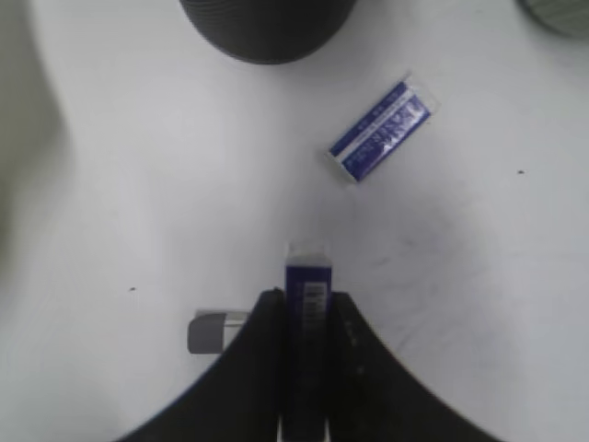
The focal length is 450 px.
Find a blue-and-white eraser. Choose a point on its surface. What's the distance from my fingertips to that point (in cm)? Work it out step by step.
Where the fingertips would meet: pixel (305, 337), depth ≈ 12.0 cm
Blue-and-white eraser: pixel (398, 115), depth ≈ 19.1 cm
Forward = object depth - fingertip depth = 19.1 - 12.0 = 7.1 cm
Right of the fingertips ≈ 4.1 cm
Down from the fingertips ≈ -7.2 cm
Distance = √(forward² + right² + down²) = √(7.1² + 4.1² + (-7.2)²) = 10.9 cm
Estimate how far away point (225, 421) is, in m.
0.07
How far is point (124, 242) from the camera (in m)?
0.20
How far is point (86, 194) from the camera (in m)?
0.20
